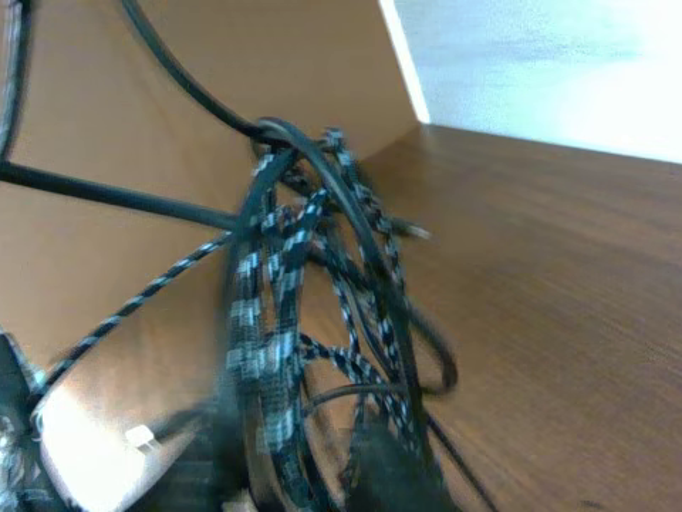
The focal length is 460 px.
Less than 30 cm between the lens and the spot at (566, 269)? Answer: No.
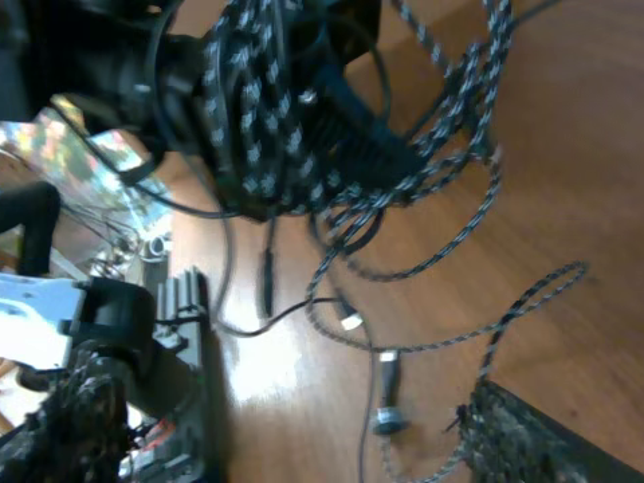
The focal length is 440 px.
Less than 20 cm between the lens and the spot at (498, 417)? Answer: Yes.
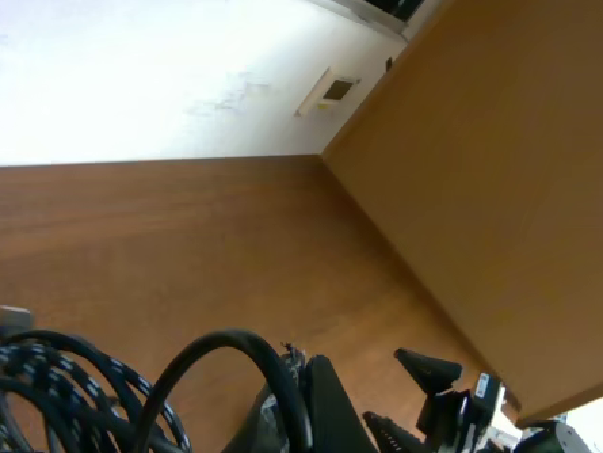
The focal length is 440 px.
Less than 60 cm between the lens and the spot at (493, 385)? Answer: Yes.
